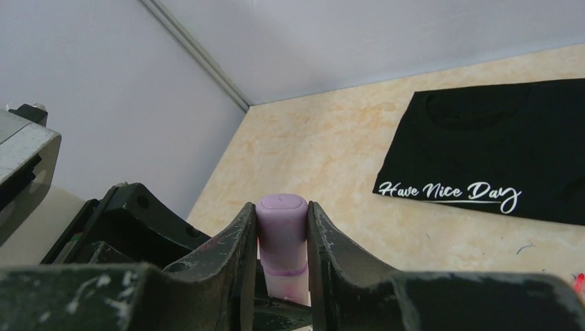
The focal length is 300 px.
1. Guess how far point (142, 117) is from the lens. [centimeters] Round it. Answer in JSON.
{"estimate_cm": 73}
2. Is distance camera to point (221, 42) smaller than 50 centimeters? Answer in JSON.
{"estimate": false}
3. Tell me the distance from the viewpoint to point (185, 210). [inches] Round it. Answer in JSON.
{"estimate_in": 32}
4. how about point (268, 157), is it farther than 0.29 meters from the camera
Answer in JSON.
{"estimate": true}
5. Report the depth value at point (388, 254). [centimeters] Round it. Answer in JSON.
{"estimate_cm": 42}
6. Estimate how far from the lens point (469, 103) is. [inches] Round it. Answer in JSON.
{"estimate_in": 18}
